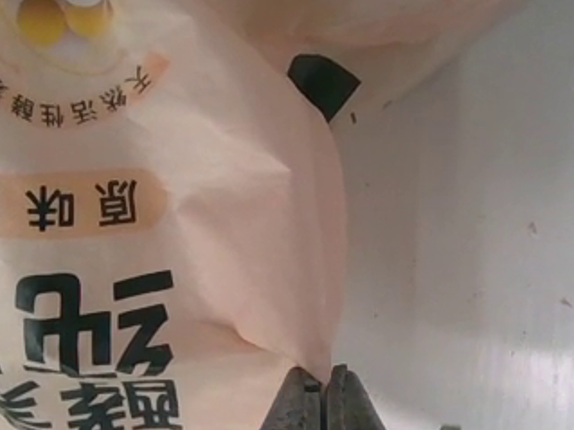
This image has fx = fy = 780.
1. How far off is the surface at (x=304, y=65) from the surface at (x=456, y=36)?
41 mm
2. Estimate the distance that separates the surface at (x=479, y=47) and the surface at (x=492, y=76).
8 mm
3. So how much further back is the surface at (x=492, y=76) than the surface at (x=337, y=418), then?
87 mm
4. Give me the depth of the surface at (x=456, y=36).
196 mm
